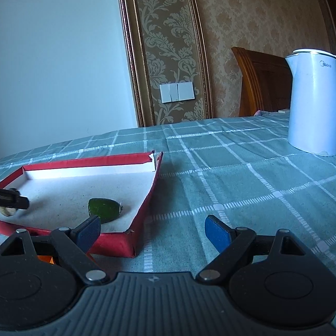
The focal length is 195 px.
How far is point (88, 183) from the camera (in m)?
0.327
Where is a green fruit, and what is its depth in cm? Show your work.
Pixel: (103, 208)
Edge pixels: (88, 210), (121, 211)
Apparent size = sqrt((121 - 88)^2 + (211 - 210)^2) = 33 px
True size: about 4.0 cm
Distance = focal length * true size / apparent size = 195 * 4.0 / 33 = 23.6 cm
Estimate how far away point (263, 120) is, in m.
0.600
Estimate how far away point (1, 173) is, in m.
0.473
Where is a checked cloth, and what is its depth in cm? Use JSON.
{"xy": [246, 180], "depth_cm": 27.6}
